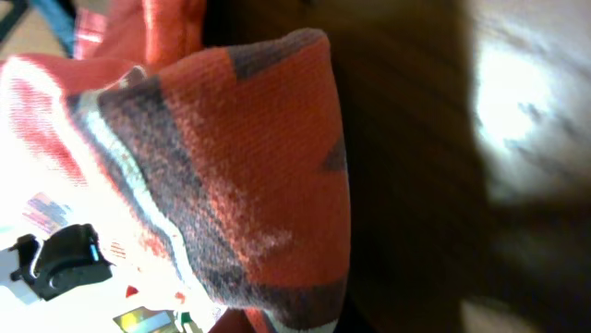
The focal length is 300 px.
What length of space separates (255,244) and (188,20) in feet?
0.28

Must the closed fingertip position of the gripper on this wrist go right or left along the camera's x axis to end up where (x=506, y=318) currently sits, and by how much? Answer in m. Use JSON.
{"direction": "right", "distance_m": 0.037}

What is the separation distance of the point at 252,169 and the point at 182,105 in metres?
0.02

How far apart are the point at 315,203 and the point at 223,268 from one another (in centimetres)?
2.5

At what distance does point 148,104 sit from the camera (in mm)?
60

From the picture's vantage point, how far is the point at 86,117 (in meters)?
0.06

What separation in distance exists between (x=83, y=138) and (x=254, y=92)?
0.04 m

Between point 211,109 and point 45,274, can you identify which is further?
point 45,274

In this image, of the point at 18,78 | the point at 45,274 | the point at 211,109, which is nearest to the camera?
the point at 211,109

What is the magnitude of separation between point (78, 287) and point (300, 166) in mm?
451

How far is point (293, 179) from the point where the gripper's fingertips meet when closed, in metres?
0.04

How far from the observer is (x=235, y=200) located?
0.214 feet

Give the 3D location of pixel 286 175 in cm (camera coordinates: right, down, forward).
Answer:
(-0.1, 0.2, 6.6)

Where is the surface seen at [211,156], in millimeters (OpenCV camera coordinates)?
(-17, -2, 63)

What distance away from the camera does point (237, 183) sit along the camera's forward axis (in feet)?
0.21

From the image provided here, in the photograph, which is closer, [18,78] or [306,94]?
[306,94]

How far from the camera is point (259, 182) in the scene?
65mm

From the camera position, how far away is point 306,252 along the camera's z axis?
0.222 ft

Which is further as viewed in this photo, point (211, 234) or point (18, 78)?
point (18, 78)

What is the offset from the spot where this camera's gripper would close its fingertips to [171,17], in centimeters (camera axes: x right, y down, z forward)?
(-4.3, -8.7, 1.0)

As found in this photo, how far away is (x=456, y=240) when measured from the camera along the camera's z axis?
0.175ft

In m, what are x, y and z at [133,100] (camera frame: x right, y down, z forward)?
(-0.032, -0.013, 0.061)

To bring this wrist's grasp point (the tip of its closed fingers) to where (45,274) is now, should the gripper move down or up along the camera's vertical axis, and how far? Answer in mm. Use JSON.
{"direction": "down", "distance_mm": 99}

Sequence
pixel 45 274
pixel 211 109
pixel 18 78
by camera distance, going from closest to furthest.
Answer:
pixel 211 109, pixel 18 78, pixel 45 274

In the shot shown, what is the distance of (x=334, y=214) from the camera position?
0.07 meters

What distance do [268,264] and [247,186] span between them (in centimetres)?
1.8

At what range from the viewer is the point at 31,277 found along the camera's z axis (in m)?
0.36
